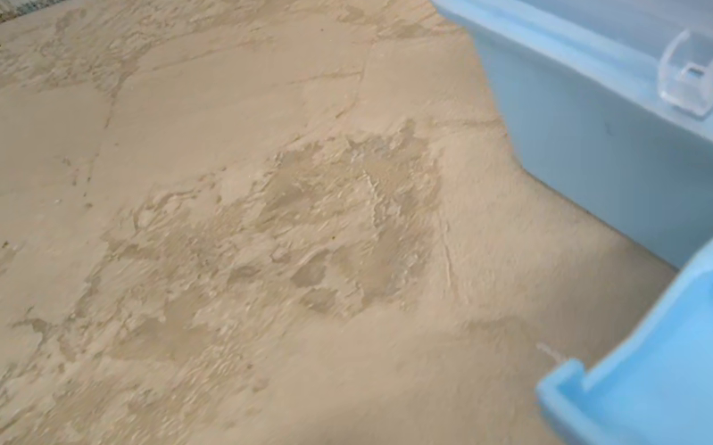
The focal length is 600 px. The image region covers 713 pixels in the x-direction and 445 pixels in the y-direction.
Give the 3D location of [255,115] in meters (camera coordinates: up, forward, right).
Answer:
(0.045, 0.287, -0.040)

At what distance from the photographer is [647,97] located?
10.3cm

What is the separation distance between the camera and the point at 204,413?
0.656 ft

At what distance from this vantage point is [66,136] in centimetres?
34.6

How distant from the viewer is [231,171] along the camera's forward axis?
0.886 feet

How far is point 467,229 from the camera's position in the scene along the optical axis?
19.5cm

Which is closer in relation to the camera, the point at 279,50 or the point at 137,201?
the point at 137,201

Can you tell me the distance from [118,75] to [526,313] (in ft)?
0.925

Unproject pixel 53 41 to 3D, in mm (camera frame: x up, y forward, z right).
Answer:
(107, 434, -178)

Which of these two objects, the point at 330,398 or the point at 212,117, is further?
the point at 212,117

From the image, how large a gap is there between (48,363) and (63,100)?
174mm

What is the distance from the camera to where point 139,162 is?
304mm

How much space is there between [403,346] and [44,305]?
0.508 ft

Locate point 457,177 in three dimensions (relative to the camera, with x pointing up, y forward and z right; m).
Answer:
(0.015, 0.210, 0.037)

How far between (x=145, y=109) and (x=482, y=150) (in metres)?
0.190

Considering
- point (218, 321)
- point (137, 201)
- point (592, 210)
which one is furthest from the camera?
point (137, 201)

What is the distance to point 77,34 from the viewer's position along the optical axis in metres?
0.427

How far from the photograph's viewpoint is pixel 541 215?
18.4 centimetres

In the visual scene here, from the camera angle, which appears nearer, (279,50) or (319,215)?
(319,215)

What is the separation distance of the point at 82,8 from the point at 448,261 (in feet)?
1.181

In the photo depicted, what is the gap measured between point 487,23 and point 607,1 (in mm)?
33

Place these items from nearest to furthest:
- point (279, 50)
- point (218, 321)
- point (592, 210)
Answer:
point (592, 210), point (218, 321), point (279, 50)

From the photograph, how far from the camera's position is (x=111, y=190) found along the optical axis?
0.982 feet
